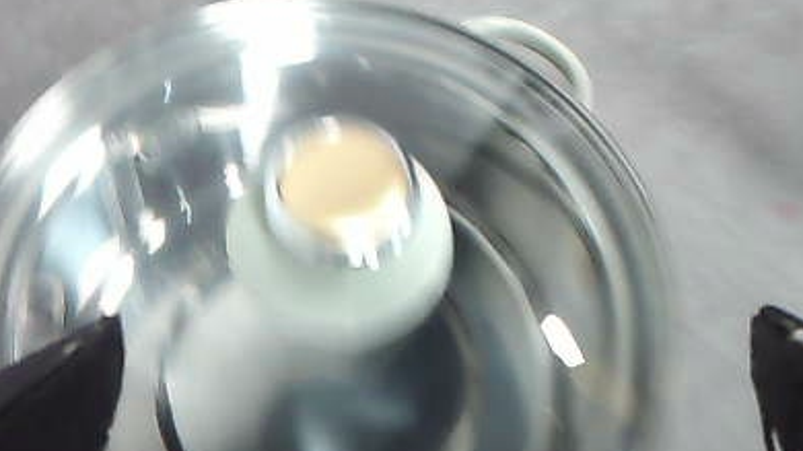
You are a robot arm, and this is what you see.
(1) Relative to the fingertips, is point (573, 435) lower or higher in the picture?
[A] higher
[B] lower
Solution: [B] lower
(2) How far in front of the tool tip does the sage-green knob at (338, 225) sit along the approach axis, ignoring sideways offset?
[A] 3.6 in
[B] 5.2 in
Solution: [B] 5.2 in
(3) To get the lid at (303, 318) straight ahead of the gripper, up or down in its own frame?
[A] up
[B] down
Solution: [B] down
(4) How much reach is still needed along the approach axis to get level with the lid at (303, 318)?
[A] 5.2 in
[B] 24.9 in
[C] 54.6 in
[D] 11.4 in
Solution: [A] 5.2 in
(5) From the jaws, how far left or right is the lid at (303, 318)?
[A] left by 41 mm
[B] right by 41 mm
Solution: [A] left by 41 mm
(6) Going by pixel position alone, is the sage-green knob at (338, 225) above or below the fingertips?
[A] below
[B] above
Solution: [B] above
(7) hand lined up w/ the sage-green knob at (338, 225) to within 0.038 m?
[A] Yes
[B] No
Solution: [B] No
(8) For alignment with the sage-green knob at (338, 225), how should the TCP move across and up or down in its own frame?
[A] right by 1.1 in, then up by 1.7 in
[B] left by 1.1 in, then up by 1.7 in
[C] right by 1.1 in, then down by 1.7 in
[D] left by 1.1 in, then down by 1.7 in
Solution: [D] left by 1.1 in, then down by 1.7 in
